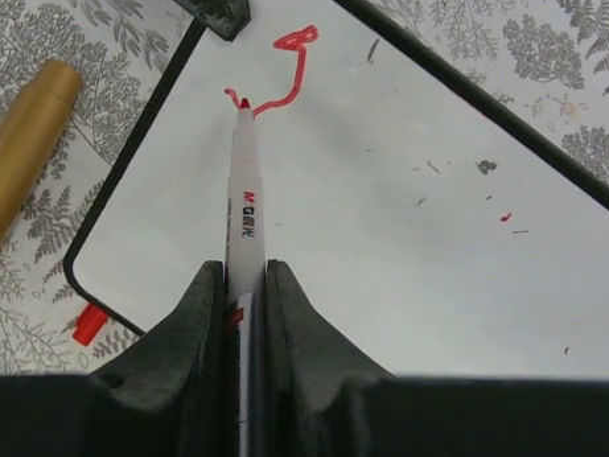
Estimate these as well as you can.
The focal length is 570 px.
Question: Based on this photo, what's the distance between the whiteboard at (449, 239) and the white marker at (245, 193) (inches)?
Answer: around 4.5 in

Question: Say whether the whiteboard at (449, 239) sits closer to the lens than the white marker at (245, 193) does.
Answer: no

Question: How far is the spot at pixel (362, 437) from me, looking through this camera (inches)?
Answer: around 1.5 in

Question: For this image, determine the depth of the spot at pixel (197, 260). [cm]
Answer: around 26.9 cm

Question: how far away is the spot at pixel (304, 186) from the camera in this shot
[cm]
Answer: around 23.8 cm

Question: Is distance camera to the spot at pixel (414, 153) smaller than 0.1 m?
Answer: no

